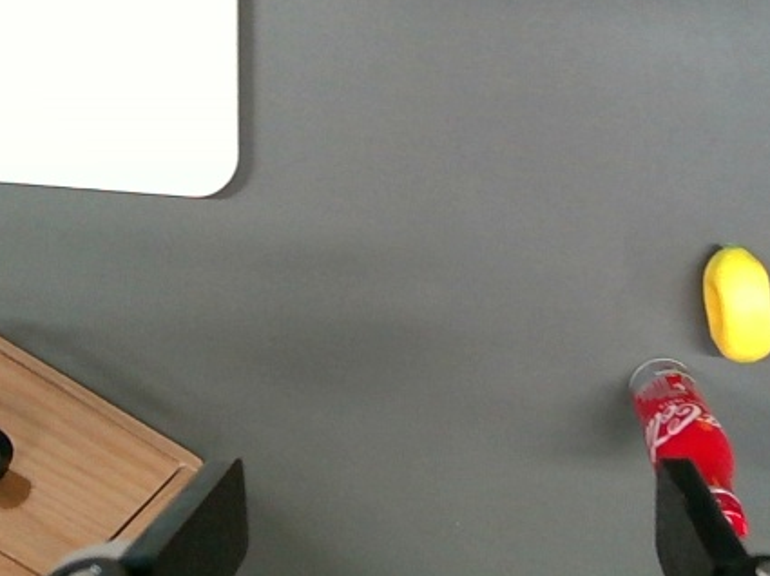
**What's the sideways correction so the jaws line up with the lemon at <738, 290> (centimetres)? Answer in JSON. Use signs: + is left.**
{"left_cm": -18.4}

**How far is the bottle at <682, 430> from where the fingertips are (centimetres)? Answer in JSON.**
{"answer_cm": 32.8}

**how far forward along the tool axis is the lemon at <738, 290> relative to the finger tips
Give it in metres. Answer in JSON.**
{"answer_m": 0.334}

